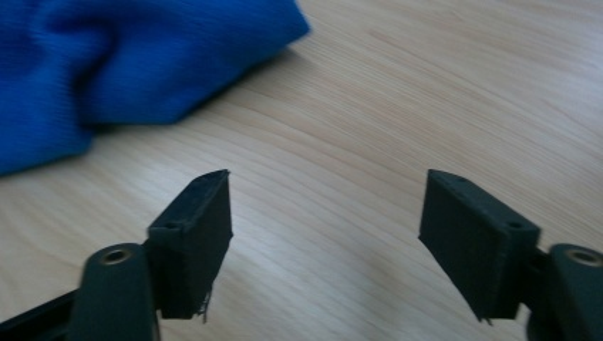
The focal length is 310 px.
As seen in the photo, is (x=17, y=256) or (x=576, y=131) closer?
(x=17, y=256)

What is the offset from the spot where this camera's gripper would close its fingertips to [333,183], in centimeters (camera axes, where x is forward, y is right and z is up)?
(3.4, 0.7, 0.2)

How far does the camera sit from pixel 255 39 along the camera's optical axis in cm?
15.8

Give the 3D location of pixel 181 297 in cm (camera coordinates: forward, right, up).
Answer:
(6.7, -2.6, -2.8)

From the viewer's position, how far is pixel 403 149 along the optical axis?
16.0 cm

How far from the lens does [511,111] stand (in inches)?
7.04

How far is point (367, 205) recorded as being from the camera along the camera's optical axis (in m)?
0.141

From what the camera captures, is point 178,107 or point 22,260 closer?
point 22,260

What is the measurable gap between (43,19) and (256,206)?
11.9 centimetres

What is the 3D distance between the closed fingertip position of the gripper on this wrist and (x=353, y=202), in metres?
0.034

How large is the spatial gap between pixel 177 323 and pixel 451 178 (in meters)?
0.106

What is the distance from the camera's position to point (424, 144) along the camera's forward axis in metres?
0.163

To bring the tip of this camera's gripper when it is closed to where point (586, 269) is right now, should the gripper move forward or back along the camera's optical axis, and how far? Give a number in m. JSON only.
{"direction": "back", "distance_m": 0.055}

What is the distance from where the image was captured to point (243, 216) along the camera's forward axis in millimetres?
136

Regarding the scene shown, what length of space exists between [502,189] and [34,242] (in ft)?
0.687

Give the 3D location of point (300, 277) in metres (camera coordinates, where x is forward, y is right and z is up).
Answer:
(0.123, 0.000, -0.043)

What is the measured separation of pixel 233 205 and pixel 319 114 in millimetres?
69

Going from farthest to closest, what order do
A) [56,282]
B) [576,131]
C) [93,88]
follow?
1. [576,131]
2. [93,88]
3. [56,282]

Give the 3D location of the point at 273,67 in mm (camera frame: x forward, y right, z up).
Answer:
(189, -16, 64)

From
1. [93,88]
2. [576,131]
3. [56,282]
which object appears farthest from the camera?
[576,131]

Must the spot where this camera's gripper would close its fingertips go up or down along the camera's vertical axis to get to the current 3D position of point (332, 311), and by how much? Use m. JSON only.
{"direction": "down", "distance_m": 0.045}

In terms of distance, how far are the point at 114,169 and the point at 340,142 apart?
0.111 metres

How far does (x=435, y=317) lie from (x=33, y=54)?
0.202m

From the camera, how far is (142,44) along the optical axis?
5.63 inches

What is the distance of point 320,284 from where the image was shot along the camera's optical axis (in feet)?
0.400

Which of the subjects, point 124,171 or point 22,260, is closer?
point 22,260

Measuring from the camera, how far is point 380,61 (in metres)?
0.198
